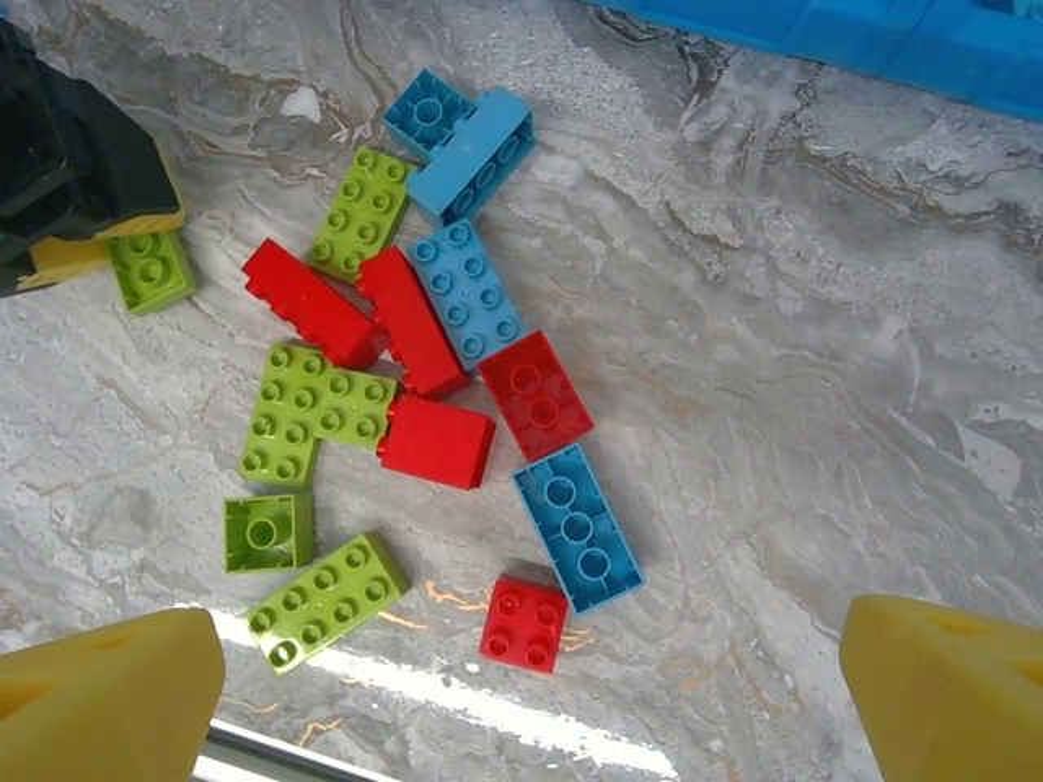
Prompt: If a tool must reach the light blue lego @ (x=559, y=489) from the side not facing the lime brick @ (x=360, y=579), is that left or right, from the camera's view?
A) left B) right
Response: B)

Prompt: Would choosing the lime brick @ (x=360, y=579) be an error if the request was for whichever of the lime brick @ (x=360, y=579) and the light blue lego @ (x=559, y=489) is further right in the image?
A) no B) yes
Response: B)

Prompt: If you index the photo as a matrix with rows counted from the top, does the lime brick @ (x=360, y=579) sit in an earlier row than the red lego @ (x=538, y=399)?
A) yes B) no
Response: B)

